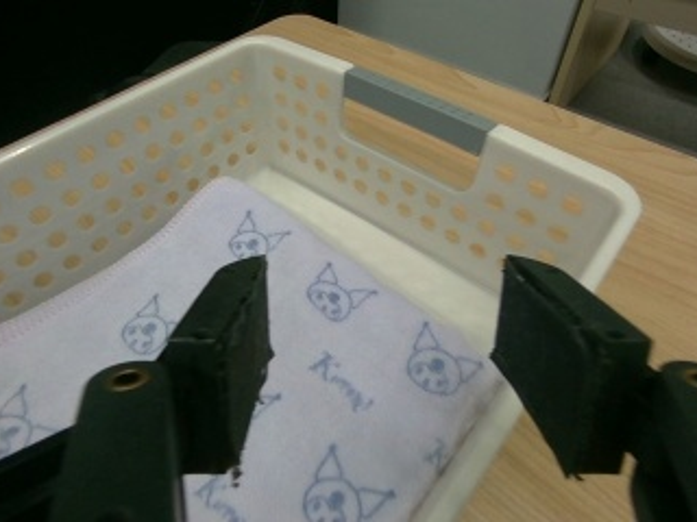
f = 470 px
[request] What distance is the spot at pixel column 203, row 272 from the camera at?
A) 301 mm
B) 213 mm
[reply] B
[request] If I'm looking through this camera, how far away is the spot at pixel column 199, row 153?
A) 258 mm
B) 140 mm
[reply] A
[request] Say the depth of the spot at pixel column 582, row 72.
A) 2303 mm
B) 1363 mm
[reply] B
[request] Out of the spot at pixel column 240, row 194 and the spot at pixel column 42, row 453, which is closer in?
A) the spot at pixel column 42, row 453
B) the spot at pixel column 240, row 194
[reply] A
[request] Estimate how far from the lens the spot at pixel column 292, row 218 is.
A) 442 mm
B) 60 mm
C) 117 mm
D) 227 mm
[reply] D
[request] How far does the camera sit from the spot at pixel column 447, row 127?
A) 206 mm
B) 116 mm
[reply] A
[request] How far is the spot at pixel column 447, row 127 to the spot at pixel column 582, row 72?
A) 1406 mm
B) 2582 mm
[reply] A
